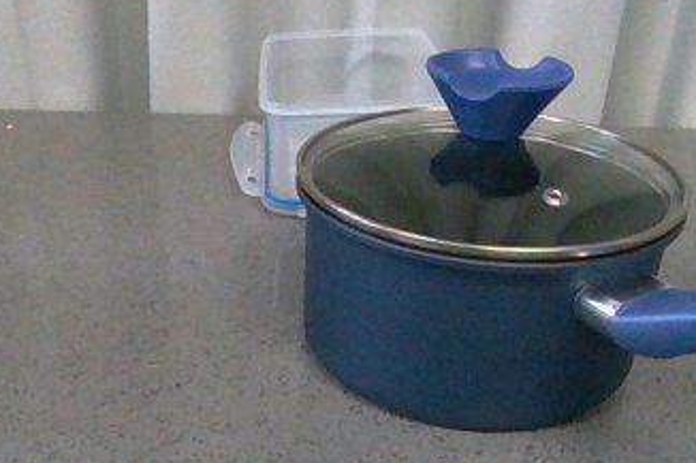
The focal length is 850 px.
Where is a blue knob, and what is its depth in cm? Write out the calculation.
Pixel: (494, 99)
Edge pixels: (440, 93), (558, 93)
Apparent size = 558 - 440 = 118 px
Actual size ≈ 4.7 cm
Depth = focal length * actual size / apparent size = 850 * 4.7 / 118 = 33.9 cm
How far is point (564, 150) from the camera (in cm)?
39.2
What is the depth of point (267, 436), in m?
0.361
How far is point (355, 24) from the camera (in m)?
0.710
